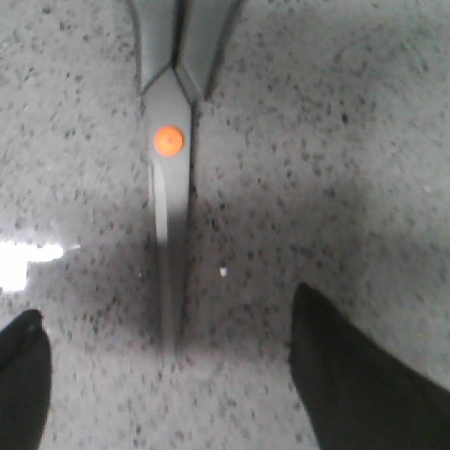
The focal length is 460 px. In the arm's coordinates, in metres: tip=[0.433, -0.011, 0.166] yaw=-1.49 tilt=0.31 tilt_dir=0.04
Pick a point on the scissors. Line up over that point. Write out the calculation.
Scissors: at (180, 33)
Spot straight below the gripper: (172, 296)
Offset right in the picture ≈ 0.004 m
Offset up in the picture ≈ 0.090 m
Picture right, in the arm's axes = (cos(yaw), sin(yaw)) = (cos(-1.49), sin(-1.49)) = (0.081, -0.997)
Picture up, in the arm's axes = (-sin(yaw), cos(yaw)) = (0.997, 0.081)
Move = offset right × picture right + offset up × picture up = 0.004 × (0.081, -0.997) + 0.090 × (0.997, 0.081) = (0.090, 0.003) m
Target = tip + move = (0.433, -0.011) + (0.090, 0.003) = (0.523, -0.008) m
Distance to move = √(0.090² + 0.003²) = 0.090 m
Lined up to begin with (within 0.02 m)? 0.090 ≥ 0.02, so no
